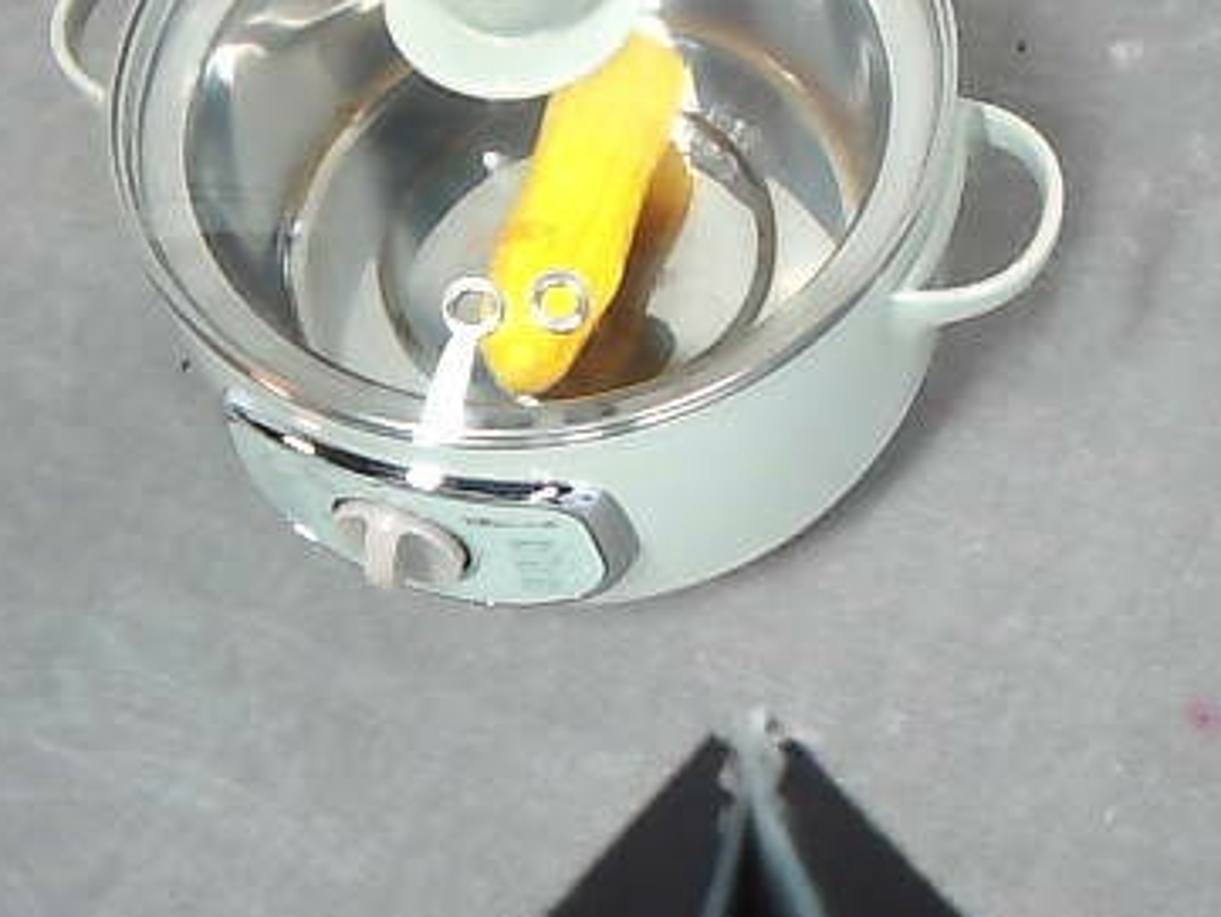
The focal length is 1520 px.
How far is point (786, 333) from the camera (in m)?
0.40
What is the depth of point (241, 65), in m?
0.47
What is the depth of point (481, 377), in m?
0.46
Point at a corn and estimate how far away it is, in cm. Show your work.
Position in the image: (586, 218)
Edge pixels: (522, 191), (637, 231)
Size in pixels = √((637 − 522)² + (231 − 191)²) = 122 px
Physical size ≈ 3.8 cm
Distance from the camera = focal length × physical size / size in pixels = 1520 × 3.8 / 122 = 47.3 cm
